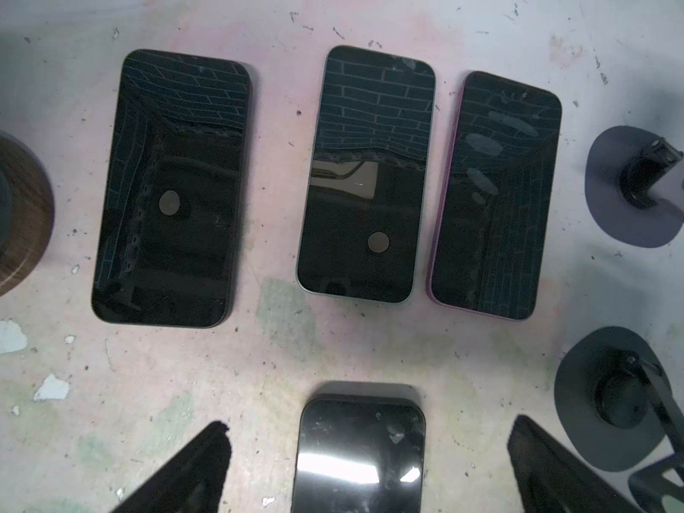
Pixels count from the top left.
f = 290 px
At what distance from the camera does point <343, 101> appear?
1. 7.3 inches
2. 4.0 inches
1.

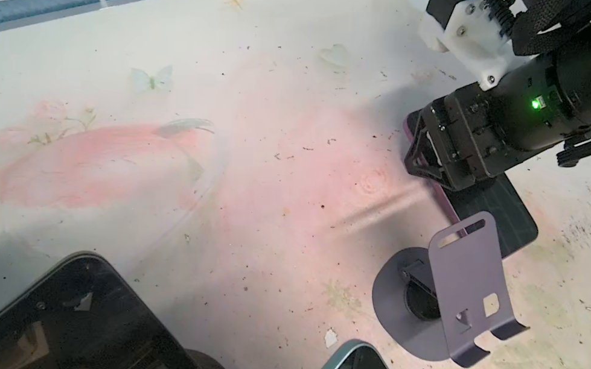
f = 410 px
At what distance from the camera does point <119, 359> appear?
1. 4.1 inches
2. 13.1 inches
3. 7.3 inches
3.

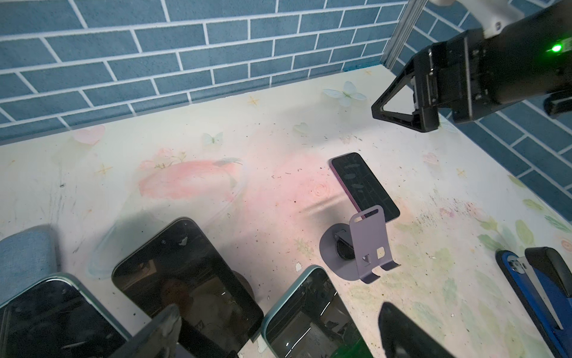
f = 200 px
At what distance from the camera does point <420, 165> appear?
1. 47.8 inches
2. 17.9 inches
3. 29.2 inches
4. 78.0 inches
2.

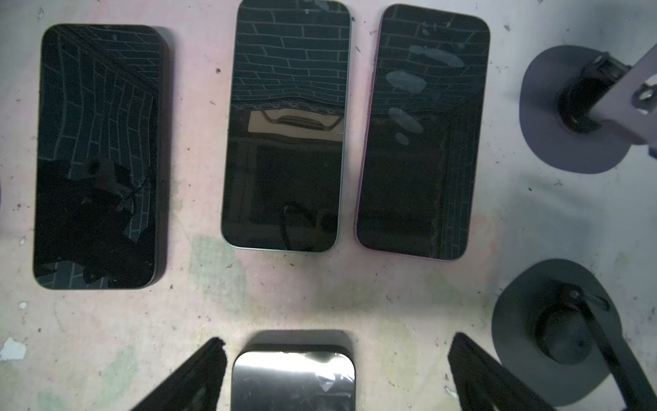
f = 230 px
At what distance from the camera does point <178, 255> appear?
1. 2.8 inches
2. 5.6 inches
2.

